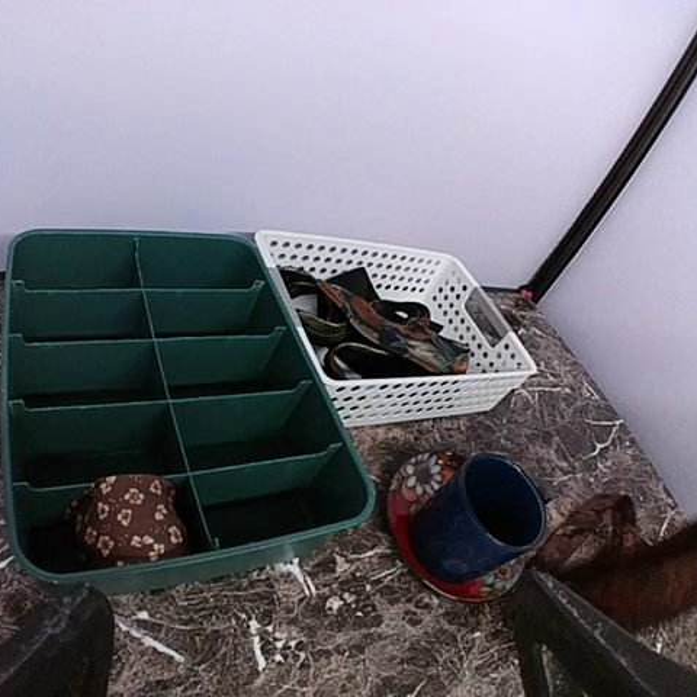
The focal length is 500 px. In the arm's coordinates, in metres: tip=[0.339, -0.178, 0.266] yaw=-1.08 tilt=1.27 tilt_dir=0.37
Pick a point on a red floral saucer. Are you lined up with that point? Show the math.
Red floral saucer: at (423, 475)
Going straight down, the gripper lands: below the picture
Error right in the picture ≈ 0.209 m
Error up in the picture ≈ 0.227 m
Picture right, in the arm's axes = (cos(yaw), sin(yaw)) = (cos(-1.08), sin(-1.08)) = (0.471, -0.882)
Picture up, in the arm's axes = (-sin(yaw), cos(yaw)) = (0.882, 0.471)
Move = error right × picture right + error up × picture up = 0.209 × (0.471, -0.882) + 0.227 × (0.882, 0.471) = (0.299, -0.077) m
New position = tip + move = (0.339, -0.178) + (0.299, -0.077) = (0.638, -0.255) m
Length of the move = √(0.299² + (-0.077)²) = 0.309 m
Lined up (within 0.02 m)? 0.309 ≥ 0.02, so no
